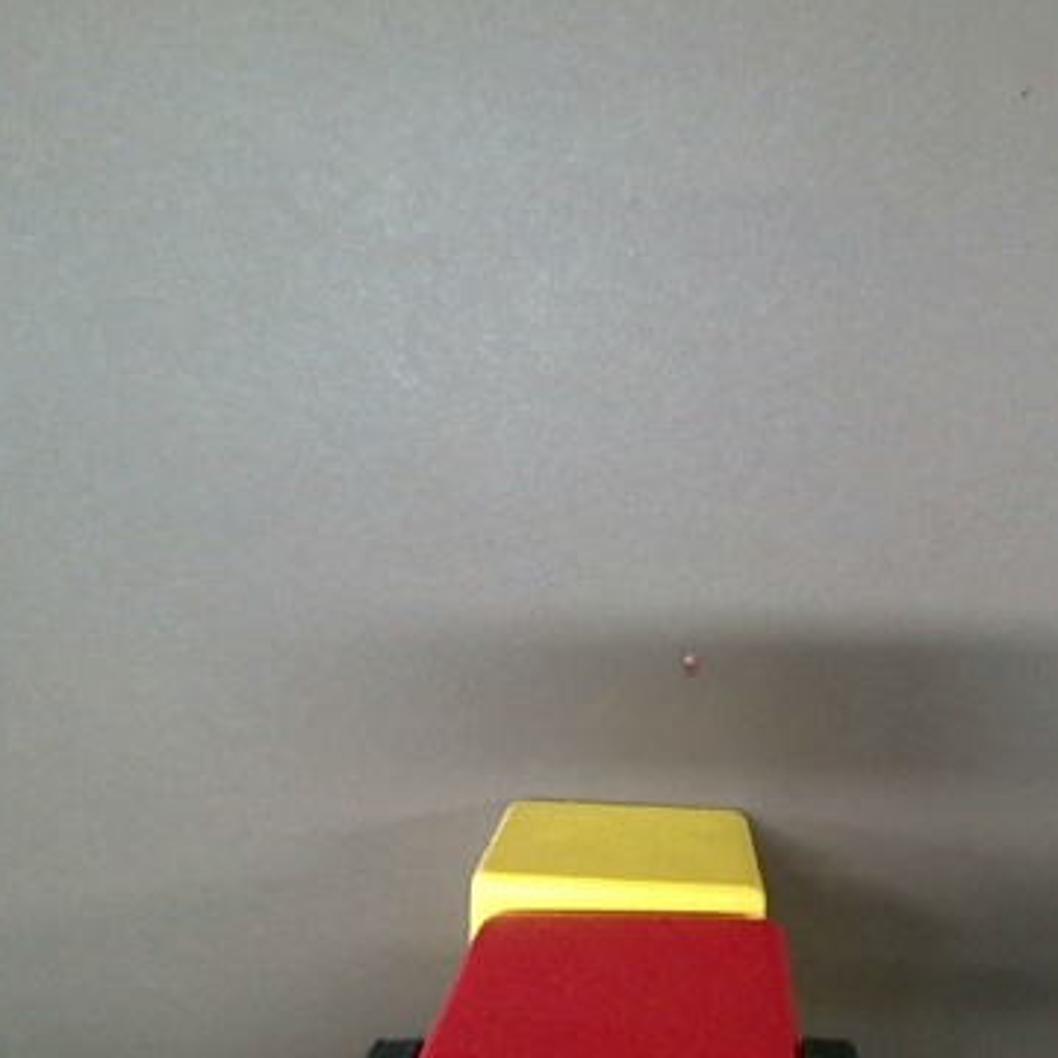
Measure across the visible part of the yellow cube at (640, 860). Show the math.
Real size: about 5.1 cm
Opposite edges: (476, 873), (755, 851)
Size in pixels = sqrt((755 - 476)^2 + (873 - 851)^2) = 280 px
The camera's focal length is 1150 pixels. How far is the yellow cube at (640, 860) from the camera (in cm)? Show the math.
Distance from the camera = focal length * real size / size in pixels = 1150 * 5.1 / 280 = 20.9 cm
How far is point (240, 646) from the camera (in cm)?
23.0
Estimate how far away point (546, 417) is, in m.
0.22
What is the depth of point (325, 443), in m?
0.22
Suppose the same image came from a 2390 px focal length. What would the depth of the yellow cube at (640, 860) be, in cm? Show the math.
Distance from the camera = focal length * real size / size in pixels = 2390 * 5.1 / 280 = 43.5 cm
